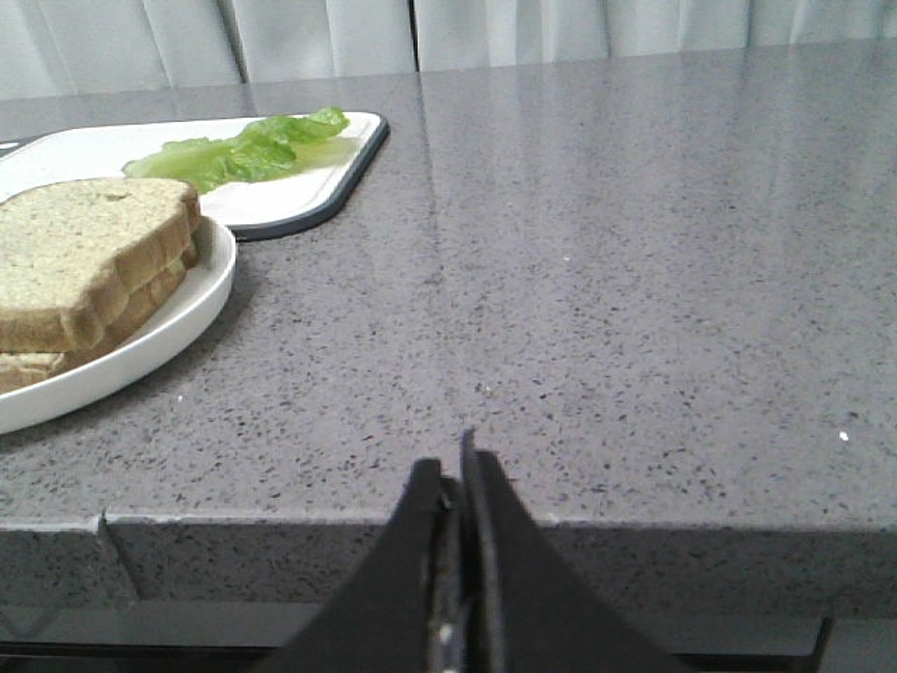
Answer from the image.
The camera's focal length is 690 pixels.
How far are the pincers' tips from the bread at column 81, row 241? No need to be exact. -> 25 centimetres
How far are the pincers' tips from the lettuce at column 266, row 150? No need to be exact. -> 39 centimetres
